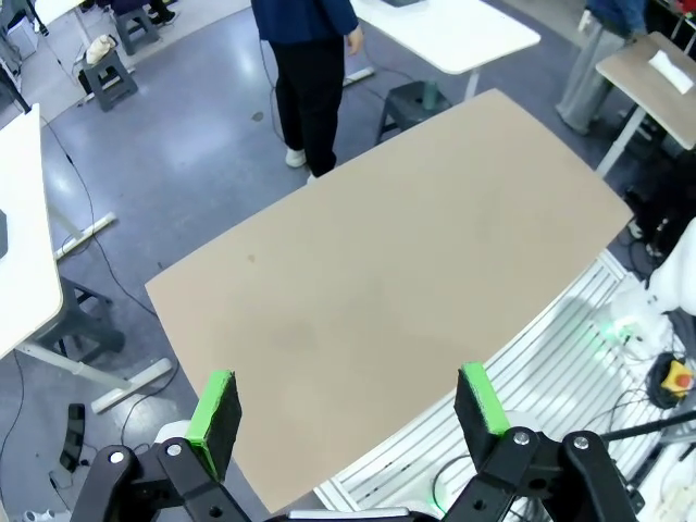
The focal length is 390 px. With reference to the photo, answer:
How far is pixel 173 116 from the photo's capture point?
242.0 centimetres

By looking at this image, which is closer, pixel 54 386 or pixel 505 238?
pixel 505 238

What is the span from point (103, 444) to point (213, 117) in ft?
6.73

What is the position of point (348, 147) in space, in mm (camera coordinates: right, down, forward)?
(14, -699, 2197)

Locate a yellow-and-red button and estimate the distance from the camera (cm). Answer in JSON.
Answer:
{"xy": [676, 375], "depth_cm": 78.5}

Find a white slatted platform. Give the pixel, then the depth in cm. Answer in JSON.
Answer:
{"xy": [544, 360], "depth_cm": 90.1}

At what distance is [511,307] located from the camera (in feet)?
2.70

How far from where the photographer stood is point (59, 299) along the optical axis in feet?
2.86

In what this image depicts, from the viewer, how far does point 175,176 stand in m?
2.17

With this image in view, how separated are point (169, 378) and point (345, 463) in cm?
126.3

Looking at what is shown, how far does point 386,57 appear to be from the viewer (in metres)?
2.58

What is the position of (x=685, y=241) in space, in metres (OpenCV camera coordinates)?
(0.767, -0.061, 0.652)

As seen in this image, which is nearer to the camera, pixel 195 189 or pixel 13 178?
pixel 13 178

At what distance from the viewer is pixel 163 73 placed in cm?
268.0

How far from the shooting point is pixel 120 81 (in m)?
2.57

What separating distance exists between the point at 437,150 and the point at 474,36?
0.70 m

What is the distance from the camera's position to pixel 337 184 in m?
0.98

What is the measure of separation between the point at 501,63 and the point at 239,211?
221.6 cm

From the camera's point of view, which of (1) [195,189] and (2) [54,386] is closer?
(2) [54,386]
